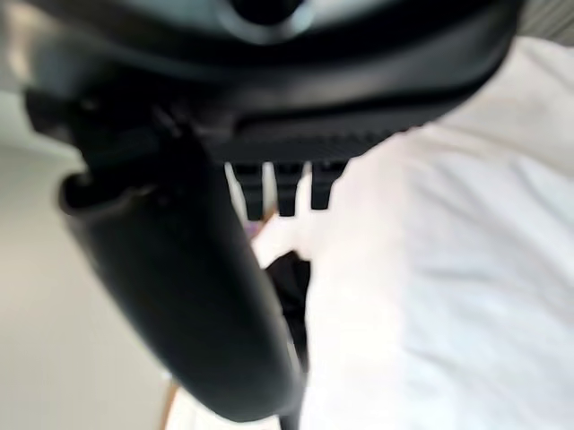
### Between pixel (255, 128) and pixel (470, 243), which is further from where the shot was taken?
Pixel (470, 243)

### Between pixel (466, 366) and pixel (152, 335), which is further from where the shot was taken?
Pixel (466, 366)

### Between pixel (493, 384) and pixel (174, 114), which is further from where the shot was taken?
Pixel (493, 384)

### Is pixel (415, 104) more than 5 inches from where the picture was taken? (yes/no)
No

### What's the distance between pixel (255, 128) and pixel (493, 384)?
Around 10.7 inches

